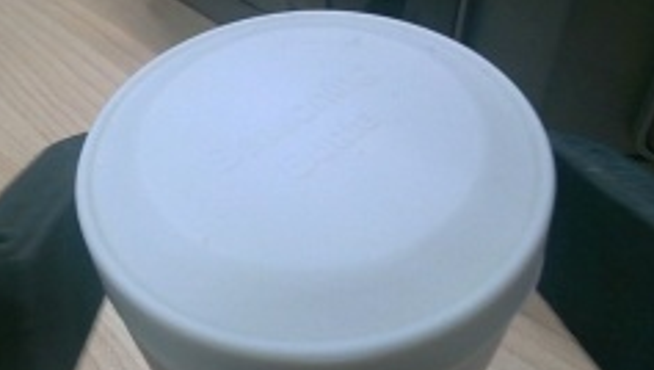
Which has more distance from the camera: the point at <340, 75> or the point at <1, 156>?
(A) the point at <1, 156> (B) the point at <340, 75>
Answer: A
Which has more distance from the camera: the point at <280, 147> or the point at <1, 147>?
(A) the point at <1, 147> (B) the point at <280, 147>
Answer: A
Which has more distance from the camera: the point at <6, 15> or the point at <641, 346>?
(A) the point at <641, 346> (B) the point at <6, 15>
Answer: B
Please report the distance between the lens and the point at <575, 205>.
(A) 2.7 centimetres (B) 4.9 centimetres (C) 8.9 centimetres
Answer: C
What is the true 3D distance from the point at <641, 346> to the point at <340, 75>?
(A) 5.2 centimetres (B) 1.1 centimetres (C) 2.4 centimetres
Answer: A
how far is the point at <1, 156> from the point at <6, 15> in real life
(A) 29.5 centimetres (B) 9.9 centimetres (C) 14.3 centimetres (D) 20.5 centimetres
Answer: C
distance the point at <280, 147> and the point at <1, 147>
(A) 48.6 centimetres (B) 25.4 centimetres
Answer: B
